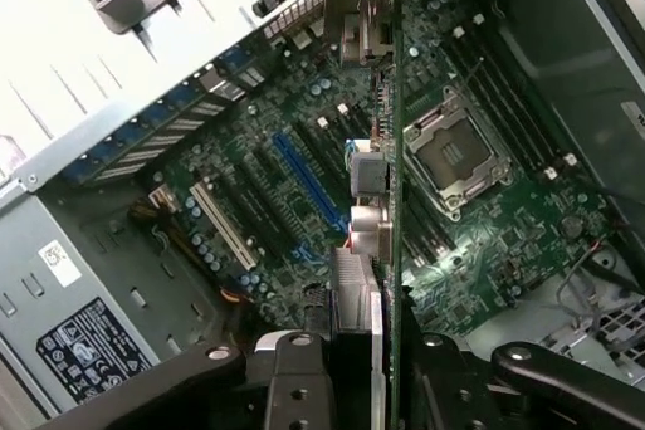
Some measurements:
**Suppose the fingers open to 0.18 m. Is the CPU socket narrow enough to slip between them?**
Yes.

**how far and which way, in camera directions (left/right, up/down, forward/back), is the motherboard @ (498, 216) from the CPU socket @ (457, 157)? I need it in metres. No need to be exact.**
0.04 m right; 0.05 m down; 0.01 m forward.

